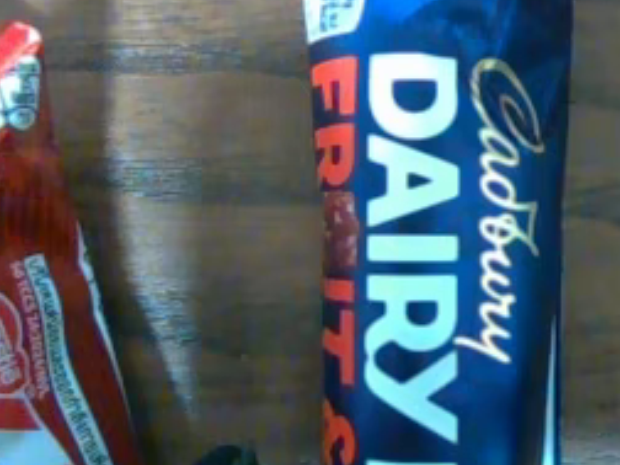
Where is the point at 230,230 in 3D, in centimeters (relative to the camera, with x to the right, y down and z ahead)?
(-1.0, 0.0, 11.0)

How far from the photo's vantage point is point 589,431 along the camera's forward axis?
10.5 centimetres

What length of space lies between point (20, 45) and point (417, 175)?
0.151 feet

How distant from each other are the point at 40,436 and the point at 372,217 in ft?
0.14

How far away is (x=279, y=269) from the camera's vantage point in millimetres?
109

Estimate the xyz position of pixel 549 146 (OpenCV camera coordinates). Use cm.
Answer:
(2.7, -1.0, 8.7)

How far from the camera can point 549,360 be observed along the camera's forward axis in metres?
0.09

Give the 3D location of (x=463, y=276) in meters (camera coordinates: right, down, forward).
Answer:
(0.016, 0.005, 0.083)

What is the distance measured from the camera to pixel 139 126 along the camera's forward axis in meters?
0.11

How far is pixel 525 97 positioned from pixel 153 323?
0.06 meters

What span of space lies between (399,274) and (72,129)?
5.1 centimetres

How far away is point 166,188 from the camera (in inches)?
4.34

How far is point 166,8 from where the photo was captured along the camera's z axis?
108 millimetres

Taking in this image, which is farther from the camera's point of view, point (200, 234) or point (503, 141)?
point (200, 234)

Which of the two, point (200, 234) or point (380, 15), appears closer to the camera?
point (380, 15)

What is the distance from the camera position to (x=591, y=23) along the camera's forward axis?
100 millimetres

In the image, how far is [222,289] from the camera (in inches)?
4.35

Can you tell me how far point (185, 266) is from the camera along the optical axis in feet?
0.36

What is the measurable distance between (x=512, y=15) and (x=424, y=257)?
2.8cm

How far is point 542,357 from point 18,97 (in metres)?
0.06

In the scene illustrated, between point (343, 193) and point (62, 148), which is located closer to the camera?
point (343, 193)
